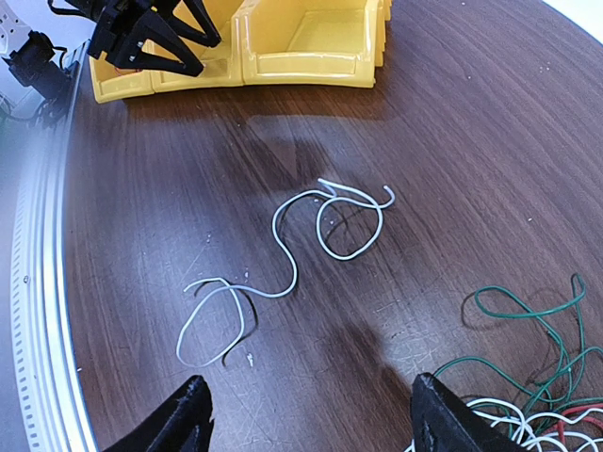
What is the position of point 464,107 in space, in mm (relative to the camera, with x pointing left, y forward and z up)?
(-137, 242, 101)

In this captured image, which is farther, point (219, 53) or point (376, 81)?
point (219, 53)

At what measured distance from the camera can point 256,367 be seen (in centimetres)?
20.0

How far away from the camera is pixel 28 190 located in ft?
1.194

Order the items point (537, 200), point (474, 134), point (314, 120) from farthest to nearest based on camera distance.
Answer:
point (314, 120)
point (474, 134)
point (537, 200)

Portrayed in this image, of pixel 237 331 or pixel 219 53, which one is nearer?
pixel 237 331

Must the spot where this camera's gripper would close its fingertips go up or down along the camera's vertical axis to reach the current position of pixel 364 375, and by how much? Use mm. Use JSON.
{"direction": "down", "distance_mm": 40}

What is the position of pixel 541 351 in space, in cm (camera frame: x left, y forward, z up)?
(-15.4, 15.8, -8.4)

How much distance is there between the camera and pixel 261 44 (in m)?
0.268

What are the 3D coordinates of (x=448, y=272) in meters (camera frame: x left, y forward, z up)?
(-0.094, 0.196, -0.032)

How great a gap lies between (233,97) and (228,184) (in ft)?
0.354

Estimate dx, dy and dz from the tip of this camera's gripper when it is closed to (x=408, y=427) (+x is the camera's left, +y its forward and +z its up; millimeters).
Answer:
(-62, 71, -71)

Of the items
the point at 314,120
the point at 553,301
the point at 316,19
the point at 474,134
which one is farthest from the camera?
the point at 316,19

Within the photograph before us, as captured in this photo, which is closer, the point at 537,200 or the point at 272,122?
the point at 537,200

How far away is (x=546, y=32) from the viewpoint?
260 millimetres

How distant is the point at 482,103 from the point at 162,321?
1.077ft

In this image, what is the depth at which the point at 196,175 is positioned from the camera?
0.913 ft

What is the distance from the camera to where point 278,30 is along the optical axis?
0.956 ft

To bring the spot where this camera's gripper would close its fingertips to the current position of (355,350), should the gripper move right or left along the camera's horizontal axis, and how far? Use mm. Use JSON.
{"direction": "right", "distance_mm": 30}

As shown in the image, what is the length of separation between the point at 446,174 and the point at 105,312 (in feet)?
1.026

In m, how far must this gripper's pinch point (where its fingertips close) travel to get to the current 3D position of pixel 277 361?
0.115

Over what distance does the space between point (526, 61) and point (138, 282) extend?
17.15 inches

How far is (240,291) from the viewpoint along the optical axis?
0.225 meters

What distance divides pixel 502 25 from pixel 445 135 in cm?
20.4

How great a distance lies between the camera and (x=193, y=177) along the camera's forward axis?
0.911 ft

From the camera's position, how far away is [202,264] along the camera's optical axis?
0.241 metres

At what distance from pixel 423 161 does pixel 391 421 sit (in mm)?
186
